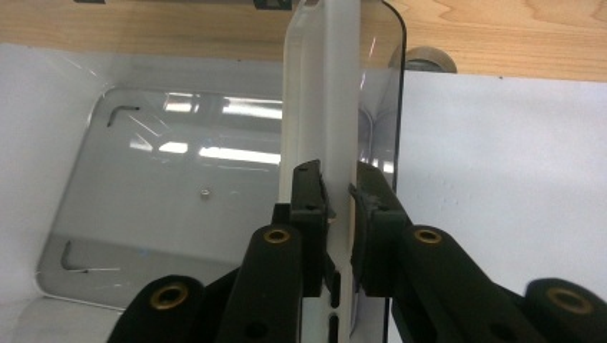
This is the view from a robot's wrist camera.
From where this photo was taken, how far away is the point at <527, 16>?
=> about 26.2 cm
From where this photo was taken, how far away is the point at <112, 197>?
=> about 22.9 cm
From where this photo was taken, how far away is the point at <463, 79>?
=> about 23.0 cm
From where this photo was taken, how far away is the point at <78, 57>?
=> about 26.9 cm
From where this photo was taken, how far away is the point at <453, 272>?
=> about 6.0 cm
